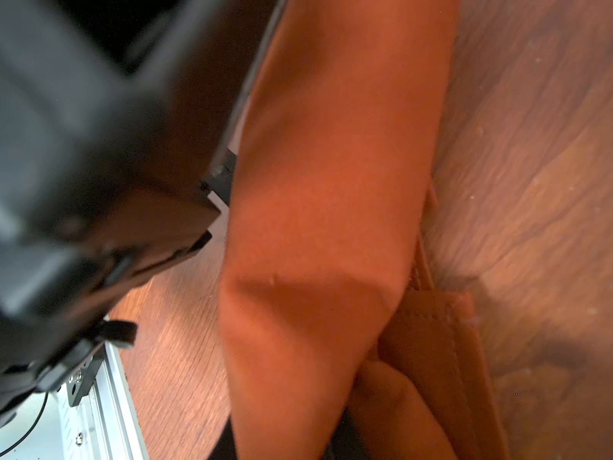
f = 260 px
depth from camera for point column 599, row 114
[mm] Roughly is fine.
68 millimeters
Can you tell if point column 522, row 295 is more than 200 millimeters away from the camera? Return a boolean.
false
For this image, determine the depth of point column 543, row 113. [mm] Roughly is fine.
75 millimeters
